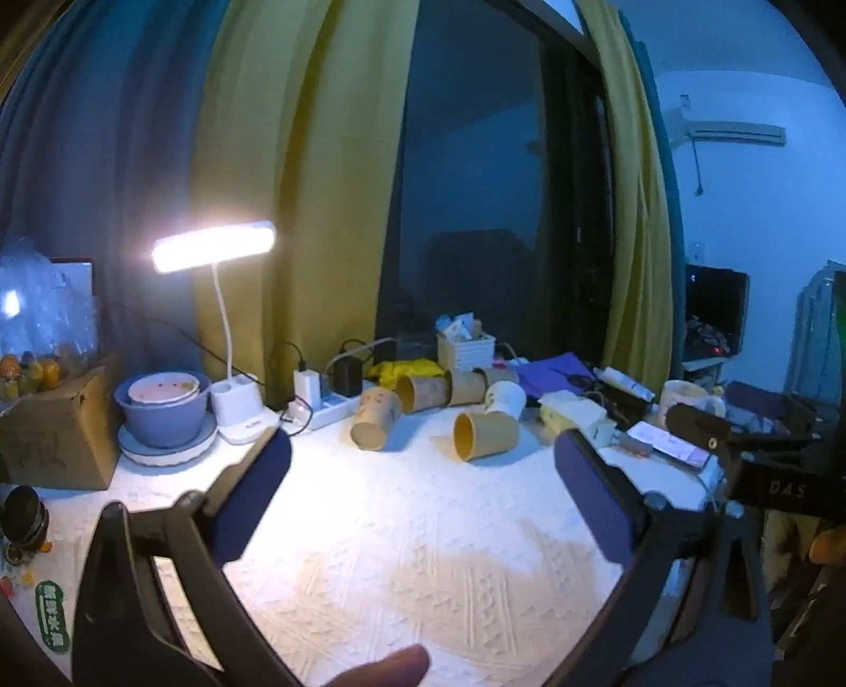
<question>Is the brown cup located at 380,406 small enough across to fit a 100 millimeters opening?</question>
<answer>Yep</answer>
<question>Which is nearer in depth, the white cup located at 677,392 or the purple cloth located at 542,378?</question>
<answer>The white cup</answer>
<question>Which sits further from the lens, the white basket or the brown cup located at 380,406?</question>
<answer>The white basket</answer>
